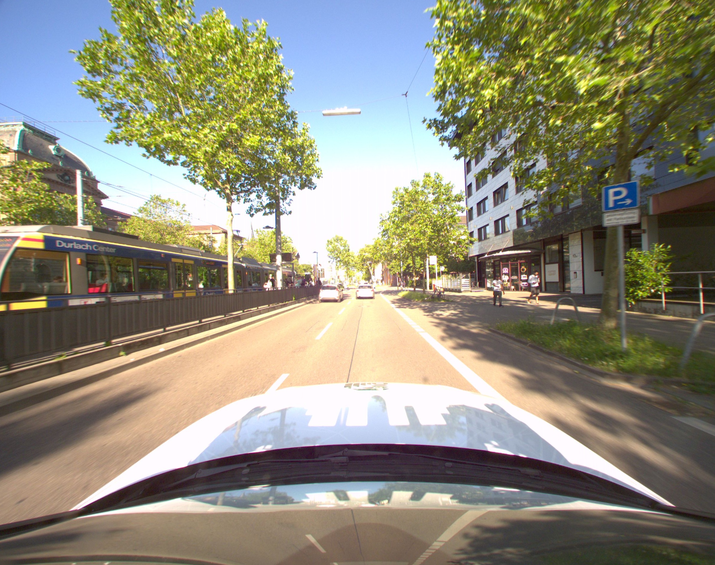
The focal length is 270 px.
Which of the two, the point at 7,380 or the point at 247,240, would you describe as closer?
the point at 7,380

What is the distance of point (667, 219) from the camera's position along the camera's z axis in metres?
17.9

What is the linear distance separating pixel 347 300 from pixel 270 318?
1321 centimetres

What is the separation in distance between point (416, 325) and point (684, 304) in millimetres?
8330

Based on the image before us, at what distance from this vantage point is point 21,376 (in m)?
3.75

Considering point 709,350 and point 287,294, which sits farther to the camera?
point 287,294

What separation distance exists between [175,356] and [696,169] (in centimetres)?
927

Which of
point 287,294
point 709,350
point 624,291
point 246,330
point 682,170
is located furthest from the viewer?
point 287,294

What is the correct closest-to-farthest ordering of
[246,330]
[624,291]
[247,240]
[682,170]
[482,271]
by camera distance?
[682,170], [246,330], [624,291], [482,271], [247,240]

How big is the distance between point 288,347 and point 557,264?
22.5 meters

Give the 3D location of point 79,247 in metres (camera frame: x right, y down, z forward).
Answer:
(-8.72, -1.03, 8.24)

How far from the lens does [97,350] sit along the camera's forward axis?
16.1ft

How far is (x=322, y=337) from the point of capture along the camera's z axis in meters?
7.64

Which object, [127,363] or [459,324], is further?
[459,324]

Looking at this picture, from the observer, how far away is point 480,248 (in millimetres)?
31491

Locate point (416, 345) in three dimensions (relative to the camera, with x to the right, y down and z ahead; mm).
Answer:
(1306, 1560, 6525)

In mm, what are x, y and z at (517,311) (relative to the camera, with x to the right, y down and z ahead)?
(6860, 1325, 11831)

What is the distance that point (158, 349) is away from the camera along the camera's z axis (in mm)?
5965

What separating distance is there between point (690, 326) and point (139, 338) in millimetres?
10149

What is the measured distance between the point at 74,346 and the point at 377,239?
1004 inches

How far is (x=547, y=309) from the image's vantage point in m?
12.0

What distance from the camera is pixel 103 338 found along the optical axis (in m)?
5.08

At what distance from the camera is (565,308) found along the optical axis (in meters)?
11.9
